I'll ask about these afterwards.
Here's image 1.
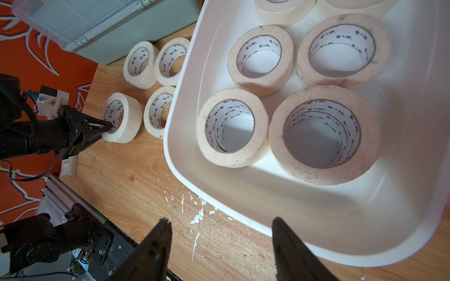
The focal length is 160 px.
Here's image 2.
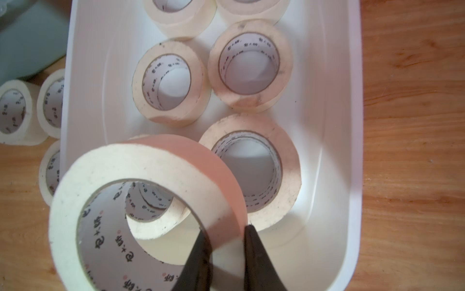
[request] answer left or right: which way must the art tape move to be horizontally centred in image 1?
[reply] Right
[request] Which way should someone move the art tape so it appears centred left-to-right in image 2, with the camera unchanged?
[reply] Right
